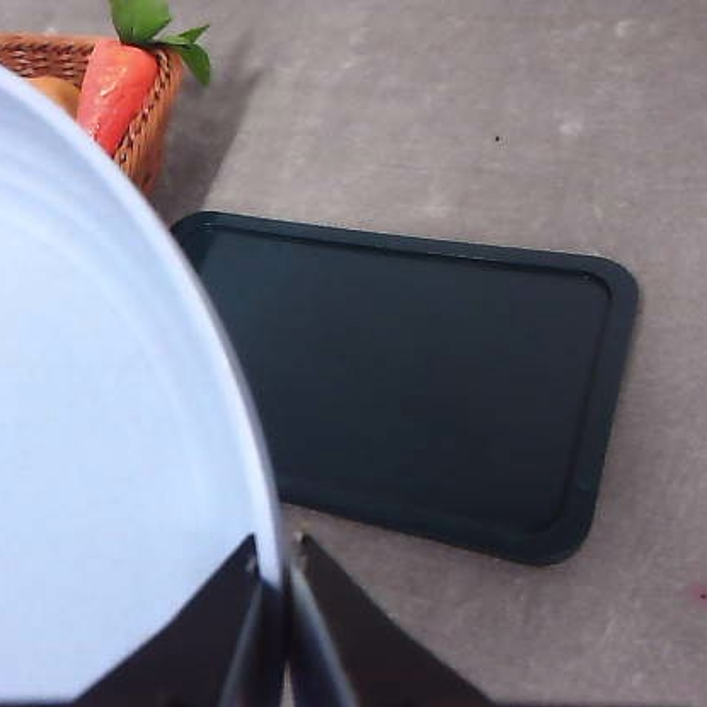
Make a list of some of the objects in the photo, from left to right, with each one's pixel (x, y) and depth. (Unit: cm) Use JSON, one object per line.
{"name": "orange carrot", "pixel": [118, 77], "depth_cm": 45.0}
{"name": "dark green tray", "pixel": [457, 394], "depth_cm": 38.1}

